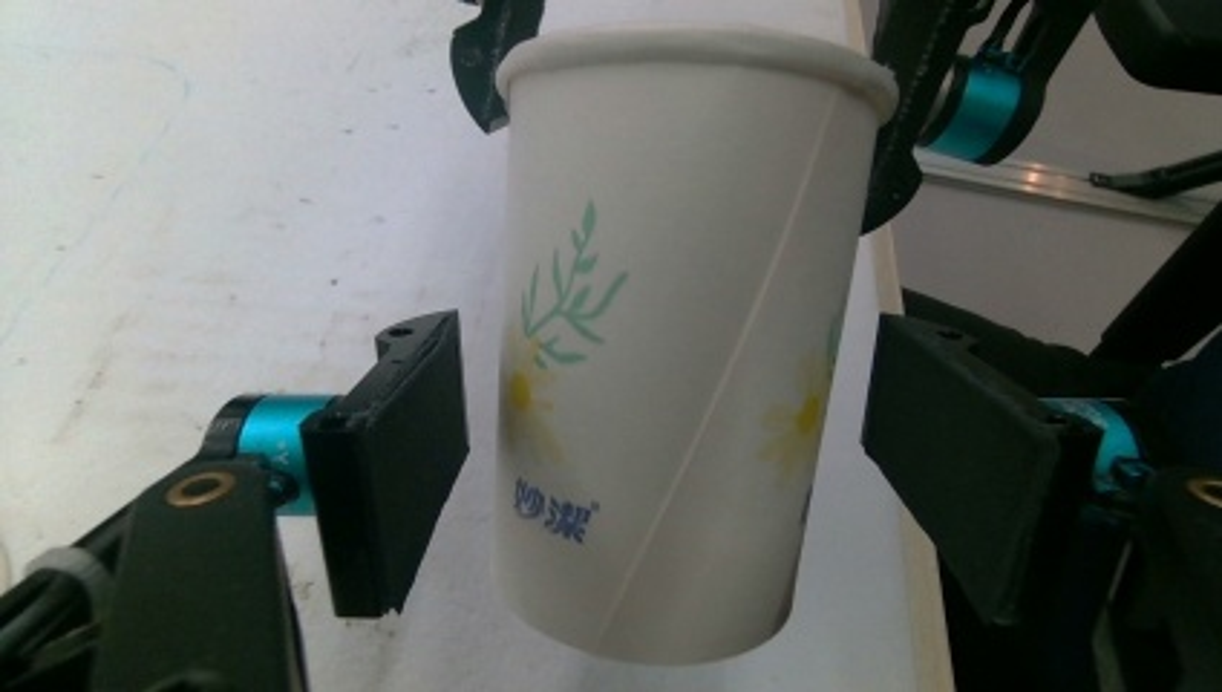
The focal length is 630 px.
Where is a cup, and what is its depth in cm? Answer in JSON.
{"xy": [693, 131], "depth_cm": 7.1}
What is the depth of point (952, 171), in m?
1.093
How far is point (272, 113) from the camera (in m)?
0.276
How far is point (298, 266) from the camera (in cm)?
23.2
